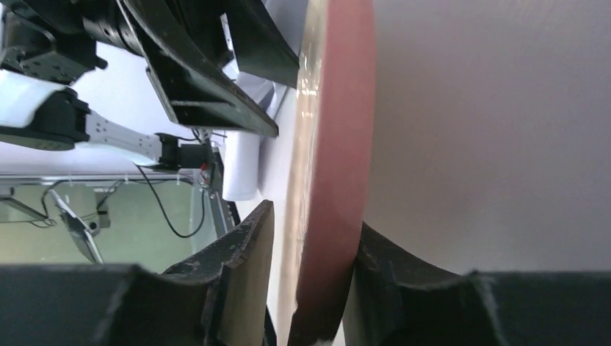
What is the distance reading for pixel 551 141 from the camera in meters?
0.103

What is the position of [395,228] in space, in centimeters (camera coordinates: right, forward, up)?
(4.8, 16.8, -3.0)

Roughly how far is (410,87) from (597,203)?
9.4 cm

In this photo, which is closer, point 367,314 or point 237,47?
point 367,314

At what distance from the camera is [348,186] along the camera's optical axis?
79 mm

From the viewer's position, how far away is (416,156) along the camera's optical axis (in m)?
0.156

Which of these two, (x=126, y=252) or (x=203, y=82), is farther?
(x=126, y=252)

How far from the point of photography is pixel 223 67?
0.276 metres

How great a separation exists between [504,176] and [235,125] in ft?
0.581

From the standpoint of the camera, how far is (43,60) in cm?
26.9

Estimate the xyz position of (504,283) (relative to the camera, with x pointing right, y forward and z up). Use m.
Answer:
(0.020, 0.032, -0.011)

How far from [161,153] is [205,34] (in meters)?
0.536

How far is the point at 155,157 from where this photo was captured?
0.691 metres

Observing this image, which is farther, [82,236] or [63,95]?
[82,236]

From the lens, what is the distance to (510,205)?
11.4 centimetres

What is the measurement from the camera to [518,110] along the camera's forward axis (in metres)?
0.113

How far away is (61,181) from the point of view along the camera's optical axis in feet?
3.252

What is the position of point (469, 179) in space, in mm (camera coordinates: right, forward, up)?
(67, 129, -3)

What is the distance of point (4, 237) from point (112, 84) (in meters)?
0.635

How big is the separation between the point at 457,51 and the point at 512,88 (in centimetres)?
3.3

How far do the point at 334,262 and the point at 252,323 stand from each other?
29 mm

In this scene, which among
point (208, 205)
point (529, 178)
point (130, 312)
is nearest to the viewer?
point (130, 312)

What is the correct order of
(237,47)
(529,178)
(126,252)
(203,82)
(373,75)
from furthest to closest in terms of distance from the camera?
1. (126,252)
2. (237,47)
3. (203,82)
4. (529,178)
5. (373,75)
